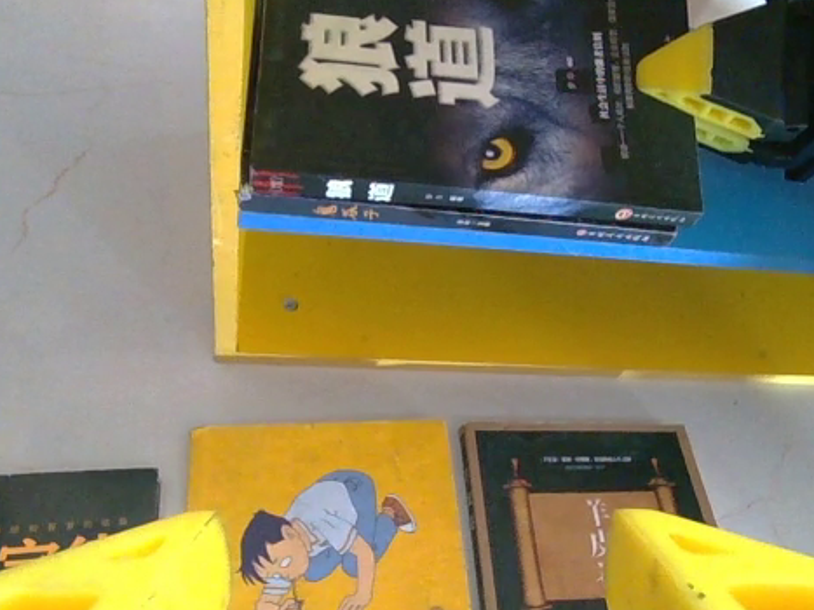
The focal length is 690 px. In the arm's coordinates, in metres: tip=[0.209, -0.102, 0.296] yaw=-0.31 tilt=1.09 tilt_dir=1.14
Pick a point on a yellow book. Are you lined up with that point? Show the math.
Yellow book: at (349, 609)
Going straight down, the gripper lands: below the image
Gap right in the image ≈ 0.030 m
Gap up in the image ≈ 0.045 m
Image right, in the arm's axes = (cos(yaw), sin(yaw)) = (cos(-0.31), sin(-0.31)) = (0.952, -0.305)
Image up, in the arm's axes = (-sin(yaw), cos(yaw)) = (0.305, 0.952)
Move = gap right × image right + gap up × image up = 0.030 × (0.952, -0.305) + 0.045 × (0.305, 0.952) = (0.042, 0.034) m
Target = tip + move = (0.209, -0.102) + (0.042, 0.034) = (0.251, -0.068) m
Distance to move = √(0.042² + 0.034²) = 0.054 m
Lined up (within 0.02 m)? 0.054 ≥ 0.02, so no
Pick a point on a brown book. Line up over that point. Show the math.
Brown book: at (548, 483)
Going straight down, the gripper lands: below the image
Gap right in the image ≈ 0.142 m
Gap up in the image ≈ 0.117 m
Image right, in the arm's axes = (cos(yaw), sin(yaw)) = (cos(-0.31), sin(-0.31)) = (0.952, -0.305)
Image up, in the arm's axes = (-sin(yaw), cos(yaw)) = (0.305, 0.952)
Move = gap right × image right + gap up × image up = 0.142 × (0.952, -0.305) + 0.117 × (0.305, 0.952) = (0.171, 0.068) m
Target = tip + move = (0.209, -0.102) + (0.171, 0.068) = (0.380, -0.034) m
Distance to move = √(0.171² + 0.068²) = 0.184 m
Lined up before moving (within 0.02 m)? 0.184 ≥ 0.02, so no
